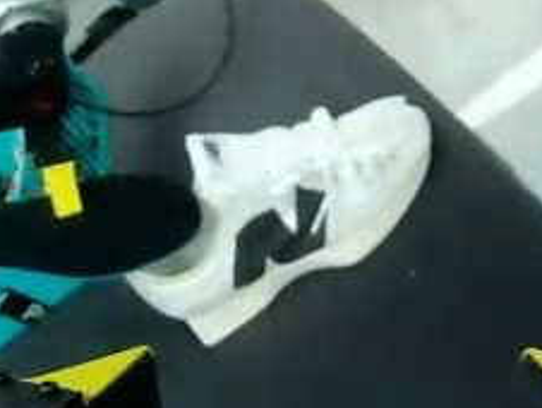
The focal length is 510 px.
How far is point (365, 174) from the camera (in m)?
0.40
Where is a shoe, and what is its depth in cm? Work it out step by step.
Position in the image: (303, 198)
Endpoints: (129, 282), (423, 114)
Size in pixels = √((423 - 129)² + (282 - 114)²) = 339 px
Actual size ≈ 28.5 cm
Depth = focal length × actual size / size in pixels = 510 × 28.5 / 339 = 42.9 cm
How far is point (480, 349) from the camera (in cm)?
33.6
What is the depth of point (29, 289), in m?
0.53
